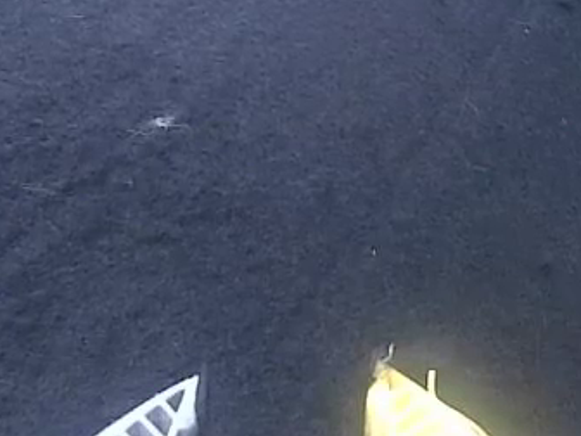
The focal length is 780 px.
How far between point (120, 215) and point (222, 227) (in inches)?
1.24

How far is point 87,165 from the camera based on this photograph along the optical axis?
250 millimetres

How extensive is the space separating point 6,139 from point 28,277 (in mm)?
53

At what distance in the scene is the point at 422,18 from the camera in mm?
349

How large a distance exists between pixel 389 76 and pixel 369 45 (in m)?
0.018

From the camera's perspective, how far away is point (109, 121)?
0.264 m

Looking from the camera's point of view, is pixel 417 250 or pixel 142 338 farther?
pixel 417 250

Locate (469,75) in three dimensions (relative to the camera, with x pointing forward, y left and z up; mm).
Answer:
(332, -74, 59)

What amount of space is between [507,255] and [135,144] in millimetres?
132

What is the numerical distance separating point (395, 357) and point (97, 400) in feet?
0.288

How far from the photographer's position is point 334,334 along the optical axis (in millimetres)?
233

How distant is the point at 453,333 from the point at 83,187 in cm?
12.4

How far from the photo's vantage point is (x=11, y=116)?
255 millimetres

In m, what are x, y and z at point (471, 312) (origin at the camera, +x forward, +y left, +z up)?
(0.252, -0.058, -0.030)

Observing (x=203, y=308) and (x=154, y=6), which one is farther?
(x=154, y=6)

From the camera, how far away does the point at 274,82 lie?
0.298 metres

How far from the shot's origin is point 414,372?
0.232 metres

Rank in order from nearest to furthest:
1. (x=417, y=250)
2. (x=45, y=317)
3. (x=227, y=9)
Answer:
(x=45, y=317) → (x=417, y=250) → (x=227, y=9)

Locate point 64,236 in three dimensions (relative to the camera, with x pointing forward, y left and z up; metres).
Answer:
(0.231, 0.066, -0.005)

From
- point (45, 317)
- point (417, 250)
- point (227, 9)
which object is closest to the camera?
point (45, 317)

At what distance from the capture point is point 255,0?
326 mm

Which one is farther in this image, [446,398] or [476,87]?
[476,87]

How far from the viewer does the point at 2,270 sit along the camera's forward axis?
219mm
